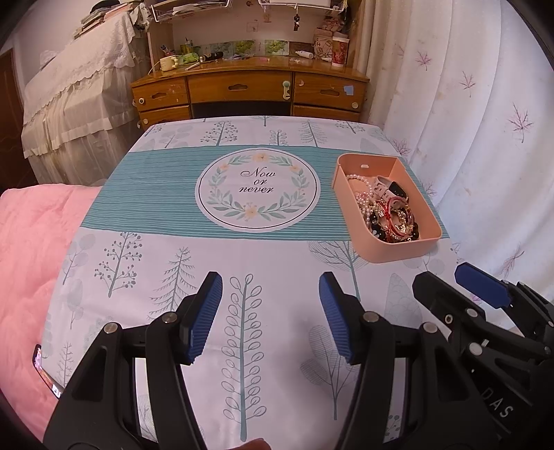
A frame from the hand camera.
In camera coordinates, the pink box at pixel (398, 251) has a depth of 23.1 cm.
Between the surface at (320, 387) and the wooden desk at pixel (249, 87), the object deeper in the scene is the wooden desk at pixel (249, 87).
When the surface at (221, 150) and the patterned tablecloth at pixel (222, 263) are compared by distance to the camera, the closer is the patterned tablecloth at pixel (222, 263).
